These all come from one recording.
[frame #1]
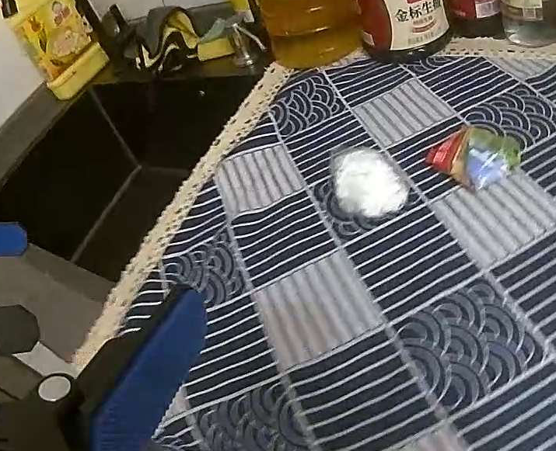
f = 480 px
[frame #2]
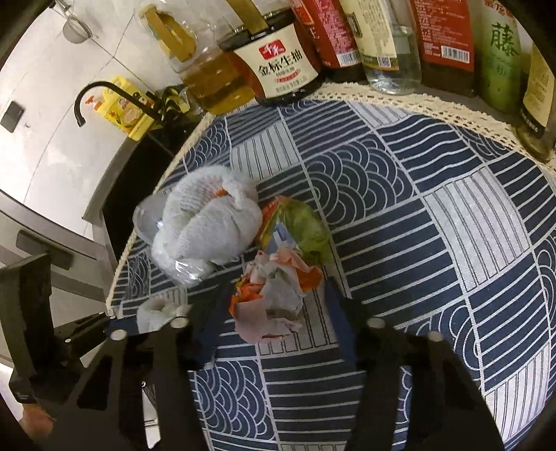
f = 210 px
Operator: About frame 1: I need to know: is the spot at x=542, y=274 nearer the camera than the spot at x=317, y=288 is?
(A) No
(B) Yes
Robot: (B) Yes
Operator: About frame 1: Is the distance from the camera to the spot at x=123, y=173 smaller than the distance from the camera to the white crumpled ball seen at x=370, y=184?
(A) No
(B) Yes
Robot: (A) No
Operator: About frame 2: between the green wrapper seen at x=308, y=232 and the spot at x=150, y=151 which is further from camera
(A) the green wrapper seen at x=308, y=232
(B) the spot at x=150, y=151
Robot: (B) the spot at x=150, y=151
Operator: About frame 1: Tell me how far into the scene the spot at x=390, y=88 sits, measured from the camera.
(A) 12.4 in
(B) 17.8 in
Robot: (B) 17.8 in
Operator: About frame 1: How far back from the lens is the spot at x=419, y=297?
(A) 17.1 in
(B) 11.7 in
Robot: (B) 11.7 in
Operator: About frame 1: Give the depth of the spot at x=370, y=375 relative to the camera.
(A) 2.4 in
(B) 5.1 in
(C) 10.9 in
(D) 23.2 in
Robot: (C) 10.9 in
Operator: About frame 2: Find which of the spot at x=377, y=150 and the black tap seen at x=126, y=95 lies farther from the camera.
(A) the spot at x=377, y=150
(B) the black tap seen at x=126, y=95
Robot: (B) the black tap seen at x=126, y=95
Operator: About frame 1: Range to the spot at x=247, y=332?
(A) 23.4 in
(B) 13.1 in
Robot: (B) 13.1 in
